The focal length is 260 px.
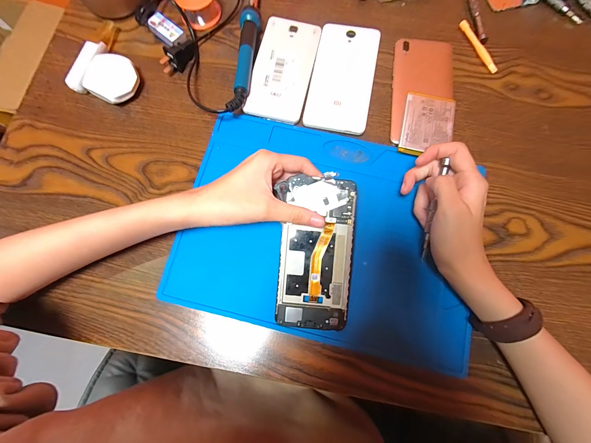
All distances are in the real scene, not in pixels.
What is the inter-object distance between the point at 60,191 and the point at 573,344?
581 mm

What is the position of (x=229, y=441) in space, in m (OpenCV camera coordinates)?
(-0.073, 0.244, 0.286)

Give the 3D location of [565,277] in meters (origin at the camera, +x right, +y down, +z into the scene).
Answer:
(0.289, 0.060, 0.276)

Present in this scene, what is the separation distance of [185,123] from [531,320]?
402 millimetres

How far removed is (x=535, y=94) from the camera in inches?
12.89

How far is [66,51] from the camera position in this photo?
35.1 centimetres

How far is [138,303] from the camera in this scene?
0.899 feet

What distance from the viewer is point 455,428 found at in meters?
0.419

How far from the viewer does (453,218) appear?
0.721 feet

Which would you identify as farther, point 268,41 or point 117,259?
point 268,41

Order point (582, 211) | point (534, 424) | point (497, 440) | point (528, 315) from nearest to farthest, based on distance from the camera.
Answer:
1. point (528, 315)
2. point (534, 424)
3. point (582, 211)
4. point (497, 440)

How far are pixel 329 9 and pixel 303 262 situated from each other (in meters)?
0.356

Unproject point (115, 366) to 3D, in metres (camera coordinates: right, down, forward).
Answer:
(-0.314, 0.252, 0.450)

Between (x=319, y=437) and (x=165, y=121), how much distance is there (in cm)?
43.8

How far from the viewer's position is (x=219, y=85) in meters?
0.334

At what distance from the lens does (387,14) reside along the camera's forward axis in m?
0.357

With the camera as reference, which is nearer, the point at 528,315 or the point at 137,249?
the point at 528,315

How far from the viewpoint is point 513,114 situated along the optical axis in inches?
12.64

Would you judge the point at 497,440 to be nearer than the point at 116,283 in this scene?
No

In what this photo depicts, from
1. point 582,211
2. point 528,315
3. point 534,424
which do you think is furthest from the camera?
point 582,211

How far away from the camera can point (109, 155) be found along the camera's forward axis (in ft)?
1.024

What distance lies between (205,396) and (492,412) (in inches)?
12.30

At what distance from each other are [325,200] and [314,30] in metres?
0.242
